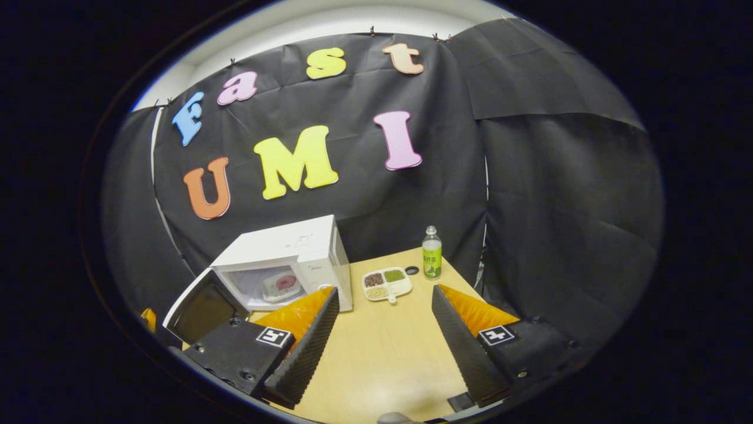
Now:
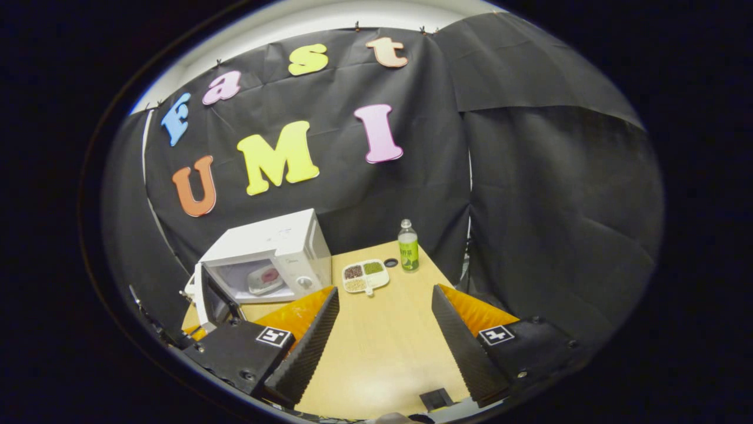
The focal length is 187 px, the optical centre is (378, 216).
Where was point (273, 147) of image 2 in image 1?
[291, 151]
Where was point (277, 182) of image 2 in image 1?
[295, 187]
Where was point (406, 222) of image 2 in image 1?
[431, 229]
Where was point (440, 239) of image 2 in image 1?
[458, 247]
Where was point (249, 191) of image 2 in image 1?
[265, 194]
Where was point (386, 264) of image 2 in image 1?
[407, 271]
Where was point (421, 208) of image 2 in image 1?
[439, 216]
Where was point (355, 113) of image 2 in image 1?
[374, 119]
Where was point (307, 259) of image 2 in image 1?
[332, 267]
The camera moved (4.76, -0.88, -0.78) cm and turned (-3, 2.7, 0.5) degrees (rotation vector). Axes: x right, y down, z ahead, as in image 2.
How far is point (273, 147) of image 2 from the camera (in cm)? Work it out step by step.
Same point in image 1: (291, 151)
Lens distortion: too large to triangulate
Estimated depth ≈ 69.2 cm
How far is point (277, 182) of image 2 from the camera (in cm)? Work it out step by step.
Same point in image 1: (295, 187)
Lens distortion: too large to triangulate
Estimated depth ≈ 75.5 cm
